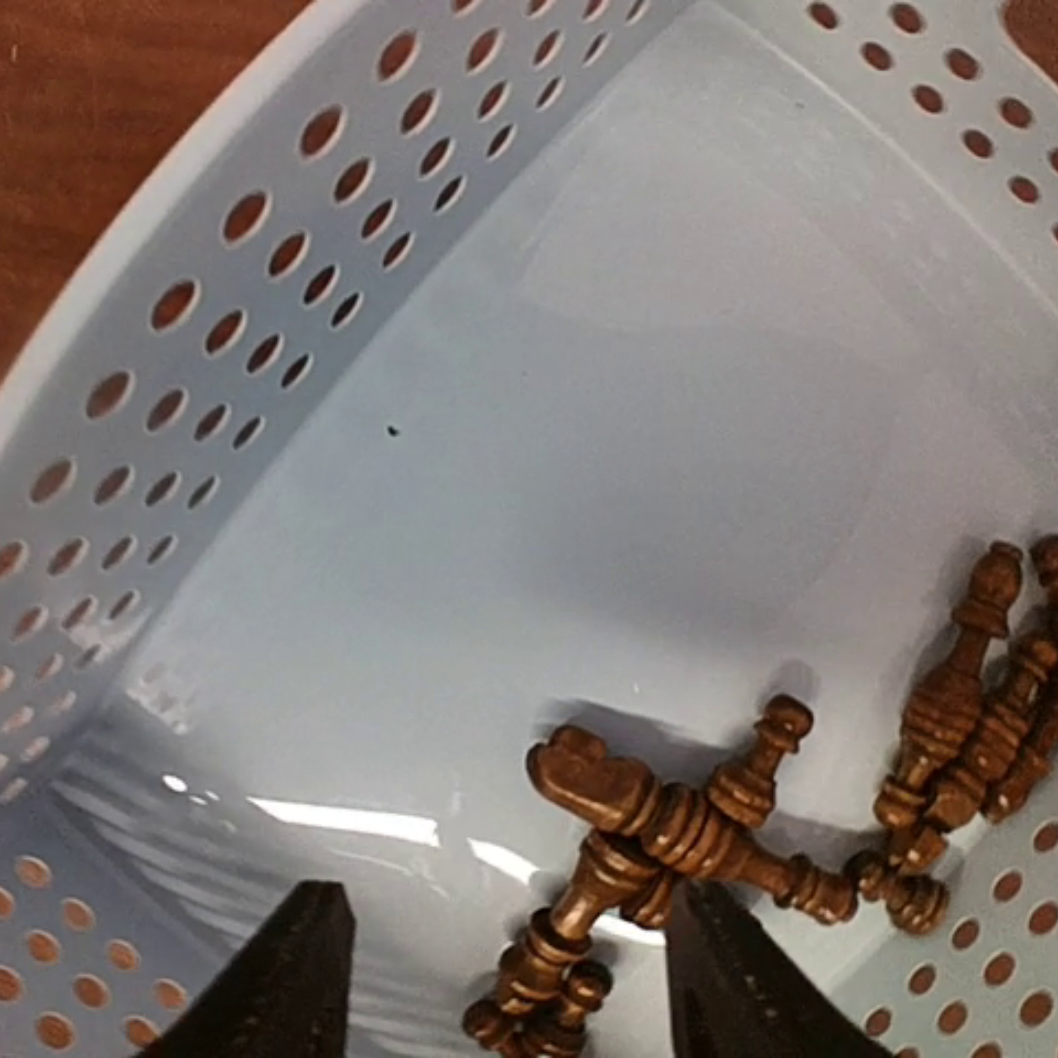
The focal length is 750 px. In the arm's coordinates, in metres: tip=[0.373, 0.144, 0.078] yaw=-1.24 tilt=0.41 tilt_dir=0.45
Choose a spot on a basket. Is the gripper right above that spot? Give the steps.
Basket: pixel (602, 362)
Spot straight below the gripper: (522, 786)
Error right in the picture ≈ 0.019 m
Error up in the picture ≈ 0.088 m
Picture right, in the arm's axes = (cos(yaw), sin(yaw)) = (cos(-1.24), sin(-1.24)) = (0.325, -0.946)
Picture up, in the arm's axes = (-sin(yaw), cos(yaw)) = (0.946, 0.325)
Move = error right × picture right + error up × picture up = 0.019 × (0.325, -0.946) + 0.088 × (0.946, 0.325) = (0.089, 0.011) m
Goal = tip + move = (0.373, 0.144) + (0.089, 0.011) = (0.462, 0.155) m
Length of the move = √(0.089² + 0.011²) = 0.090 m
Lined up (within 0.02 m)? 0.090 ≥ 0.02, so no
